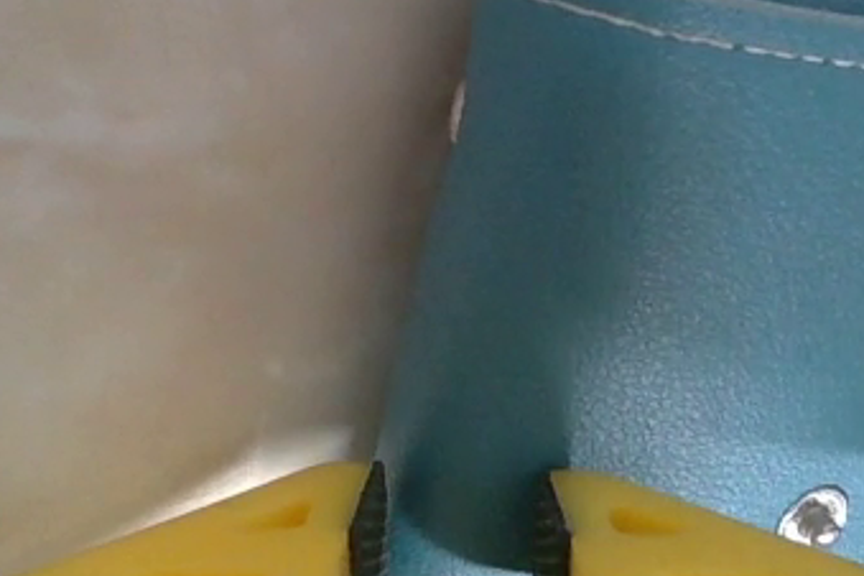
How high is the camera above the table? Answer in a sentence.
The camera is 3 inches above the table.
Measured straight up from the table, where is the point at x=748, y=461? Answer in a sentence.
Measured up from the table, the point at x=748, y=461 is at 1 inch.
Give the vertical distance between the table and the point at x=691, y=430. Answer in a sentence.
Relative to the table, the height of the point at x=691, y=430 is 1 inch.
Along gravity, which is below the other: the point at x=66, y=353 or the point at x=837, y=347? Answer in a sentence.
Of the point at x=66, y=353 and the point at x=837, y=347, the point at x=66, y=353 is lower.
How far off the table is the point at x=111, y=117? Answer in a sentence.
Relative to the table, the height of the point at x=111, y=117 is 0 inches.
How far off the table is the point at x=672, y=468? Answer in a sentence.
Relative to the table, the height of the point at x=672, y=468 is 1 inch.
